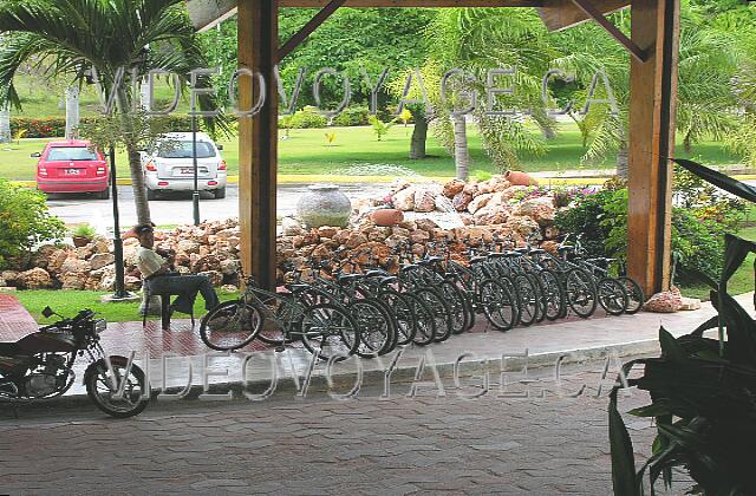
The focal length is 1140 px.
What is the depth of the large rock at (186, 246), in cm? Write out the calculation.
Endpoints: (177, 245), (199, 246)
Real span ≈ 33.7 cm
Apparent span = sqrt((199 - 177)^2 + (246 - 245)^2) = 22 px
Distance = focal length * real span / apparent span = 1140 * 33.7 / 22 = 1746.3 cm
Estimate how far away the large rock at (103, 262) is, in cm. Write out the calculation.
Endpoints: (88, 265), (113, 255)
Real span ≈ 40.2 cm
Apparent span = sqrt((113 - 88)^2 + (265 - 255)^2) = 27 px
Distance = focal length * real span / apparent span = 1140 * 40.2 / 27 = 1697.3 cm
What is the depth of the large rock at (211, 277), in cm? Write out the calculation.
Endpoints: (201, 271), (220, 285)
Real span ≈ 35.3 cm
Apparent span = sqrt((220 - 201)^2 + (285 - 271)^2) = 24 px
Distance = focal length * real span / apparent span = 1140 * 35.3 / 24 = 1676.8 cm
